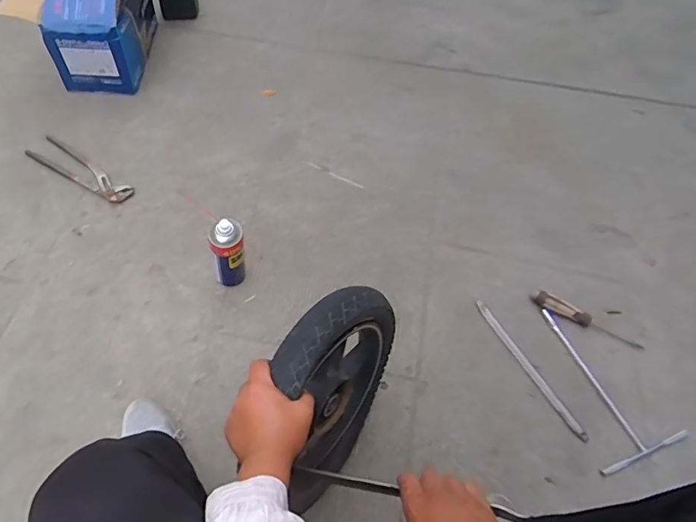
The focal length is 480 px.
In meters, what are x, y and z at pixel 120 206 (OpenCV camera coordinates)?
(-0.521, -0.125, 1.022)

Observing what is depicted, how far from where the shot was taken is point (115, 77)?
1.155 metres

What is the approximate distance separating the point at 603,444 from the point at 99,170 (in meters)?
1.180

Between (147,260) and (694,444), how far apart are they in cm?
106.2

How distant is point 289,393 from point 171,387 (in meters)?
0.411

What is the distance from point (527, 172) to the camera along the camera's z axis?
1319mm

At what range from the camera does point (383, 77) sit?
56.23 inches

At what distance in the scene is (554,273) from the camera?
114.0 centimetres

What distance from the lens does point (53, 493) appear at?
360 millimetres

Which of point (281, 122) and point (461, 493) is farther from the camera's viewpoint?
point (281, 122)

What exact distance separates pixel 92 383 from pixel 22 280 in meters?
0.281

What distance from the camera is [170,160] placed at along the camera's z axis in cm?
115.1

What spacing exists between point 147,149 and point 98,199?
0.627 ft

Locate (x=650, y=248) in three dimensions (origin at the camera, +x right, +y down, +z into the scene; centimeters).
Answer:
(66.4, -3.0, 123.1)

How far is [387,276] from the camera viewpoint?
102.2 cm

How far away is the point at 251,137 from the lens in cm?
121.4

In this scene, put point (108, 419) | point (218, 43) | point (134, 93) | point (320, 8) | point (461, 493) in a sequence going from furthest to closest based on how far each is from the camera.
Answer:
1. point (320, 8)
2. point (218, 43)
3. point (134, 93)
4. point (108, 419)
5. point (461, 493)

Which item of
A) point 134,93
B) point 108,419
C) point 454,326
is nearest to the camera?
point 108,419

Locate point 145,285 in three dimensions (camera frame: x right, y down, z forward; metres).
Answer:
(-0.428, 0.052, 0.954)

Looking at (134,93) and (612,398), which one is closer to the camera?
(612,398)

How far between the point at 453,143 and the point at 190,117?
70.2 cm

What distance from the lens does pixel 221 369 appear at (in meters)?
0.884

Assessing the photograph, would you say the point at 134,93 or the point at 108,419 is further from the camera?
the point at 134,93
